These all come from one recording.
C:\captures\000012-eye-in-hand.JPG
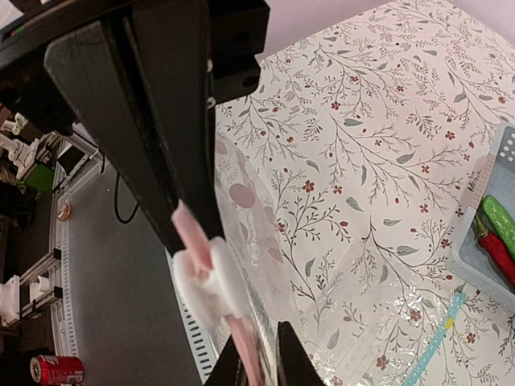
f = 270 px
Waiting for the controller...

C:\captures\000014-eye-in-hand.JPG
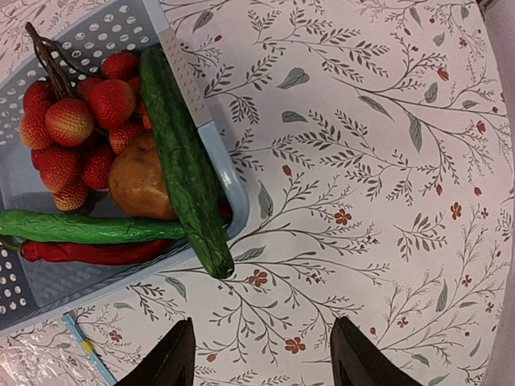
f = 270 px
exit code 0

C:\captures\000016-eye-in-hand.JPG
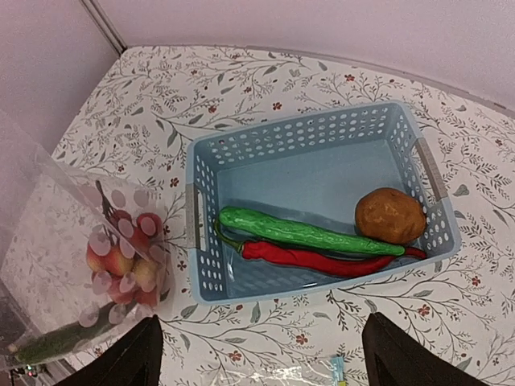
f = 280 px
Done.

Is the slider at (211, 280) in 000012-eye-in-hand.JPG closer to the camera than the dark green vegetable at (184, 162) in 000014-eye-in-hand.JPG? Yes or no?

yes

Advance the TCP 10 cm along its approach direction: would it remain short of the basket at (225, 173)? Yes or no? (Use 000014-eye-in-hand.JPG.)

no

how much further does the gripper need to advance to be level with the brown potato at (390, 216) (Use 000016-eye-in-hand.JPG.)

approximately 18.8 cm

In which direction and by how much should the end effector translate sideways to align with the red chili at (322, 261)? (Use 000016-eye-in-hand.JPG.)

7.6 cm right

